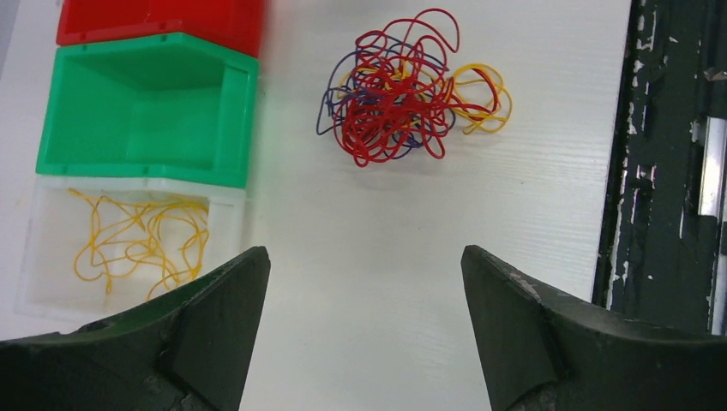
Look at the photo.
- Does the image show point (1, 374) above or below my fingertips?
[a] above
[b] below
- b
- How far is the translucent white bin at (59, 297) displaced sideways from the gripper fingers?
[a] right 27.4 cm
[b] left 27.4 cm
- b
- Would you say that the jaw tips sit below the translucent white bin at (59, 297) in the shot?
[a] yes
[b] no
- b
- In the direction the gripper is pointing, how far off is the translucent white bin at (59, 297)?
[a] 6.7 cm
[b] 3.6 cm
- a
